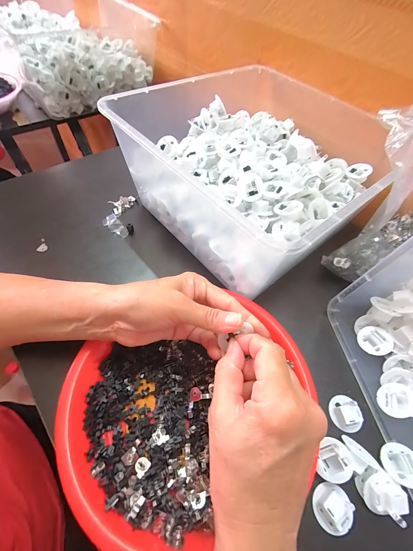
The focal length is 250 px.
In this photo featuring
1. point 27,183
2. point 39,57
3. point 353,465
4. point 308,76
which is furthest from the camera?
point 39,57

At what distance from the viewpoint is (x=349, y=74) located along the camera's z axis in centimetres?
33.8

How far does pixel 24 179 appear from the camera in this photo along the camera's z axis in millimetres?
431

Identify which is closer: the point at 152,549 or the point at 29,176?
the point at 152,549

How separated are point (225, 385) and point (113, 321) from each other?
107mm

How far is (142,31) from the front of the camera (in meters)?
0.567

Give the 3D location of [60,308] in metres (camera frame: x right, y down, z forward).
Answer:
(-0.130, 0.029, 0.225)

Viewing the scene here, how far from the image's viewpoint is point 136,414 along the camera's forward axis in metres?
0.239

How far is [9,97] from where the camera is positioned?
49.5 cm

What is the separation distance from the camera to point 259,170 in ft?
1.075

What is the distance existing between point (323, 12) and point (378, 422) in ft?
1.645

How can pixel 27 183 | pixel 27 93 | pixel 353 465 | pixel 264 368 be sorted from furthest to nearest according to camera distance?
1. pixel 27 93
2. pixel 27 183
3. pixel 353 465
4. pixel 264 368

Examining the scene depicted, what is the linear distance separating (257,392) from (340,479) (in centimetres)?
14.4

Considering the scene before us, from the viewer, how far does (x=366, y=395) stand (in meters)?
0.269

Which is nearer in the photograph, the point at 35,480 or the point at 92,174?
the point at 35,480

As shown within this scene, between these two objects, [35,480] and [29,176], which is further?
[29,176]

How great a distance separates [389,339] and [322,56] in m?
0.389

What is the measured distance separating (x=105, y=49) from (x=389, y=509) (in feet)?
2.757

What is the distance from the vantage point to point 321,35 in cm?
34.6

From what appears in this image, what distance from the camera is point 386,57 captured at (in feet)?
0.998

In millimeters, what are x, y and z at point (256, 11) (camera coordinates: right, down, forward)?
(79, -419, 399)

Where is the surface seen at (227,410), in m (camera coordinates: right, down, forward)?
(0.014, 0.091, 0.169)

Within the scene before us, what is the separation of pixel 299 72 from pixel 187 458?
0.525 metres
